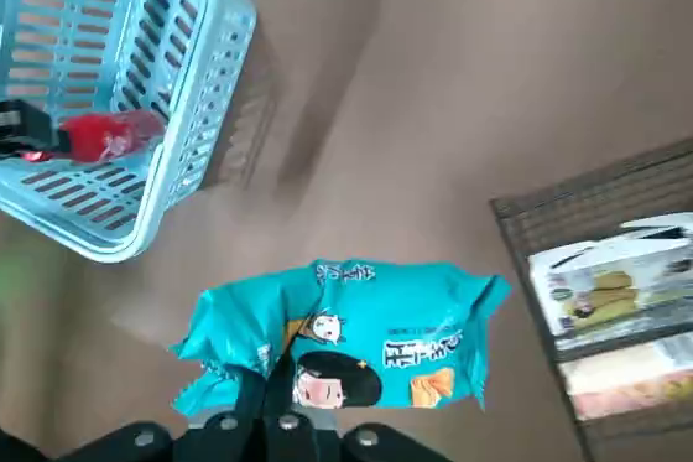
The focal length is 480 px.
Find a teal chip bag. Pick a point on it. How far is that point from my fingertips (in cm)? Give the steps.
Where the fingertips would meet: pixel (272, 380), depth ≈ 15.6 cm
Teal chip bag: pixel (347, 341), depth ≈ 15.1 cm
Forward = object depth - fingertip depth = 15.1 - 15.6 = -0.5 cm
Right of the fingertips ≈ 2.4 cm
Down from the fingertips ≈ -1.4 cm
Total distance = sqrt(forward^2 + right^2 + down^2) = sqrt((-0.5)^2 + 2.4^2 + (-1.4)^2) = 2.8 cm
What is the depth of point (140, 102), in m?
0.621
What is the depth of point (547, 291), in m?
0.484
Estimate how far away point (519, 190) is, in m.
0.516
